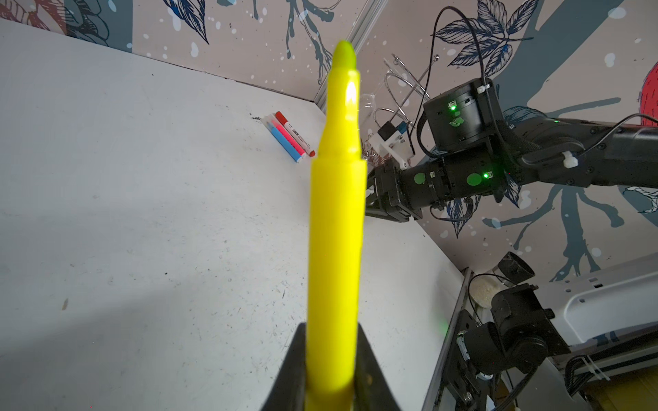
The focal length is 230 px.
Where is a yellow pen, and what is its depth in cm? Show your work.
Position in the image: (339, 169)
Opposite edges: (309, 225), (362, 227)
Apparent span = √((362 − 309)² + (227 − 225)²) = 53 px
Real span ≈ 1.4 cm
Depth = focal length × real span ÷ apparent span = 230 × 1.4 ÷ 53 = 6.1 cm
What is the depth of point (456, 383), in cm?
34.3
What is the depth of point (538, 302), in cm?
32.7
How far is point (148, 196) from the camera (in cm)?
27.4
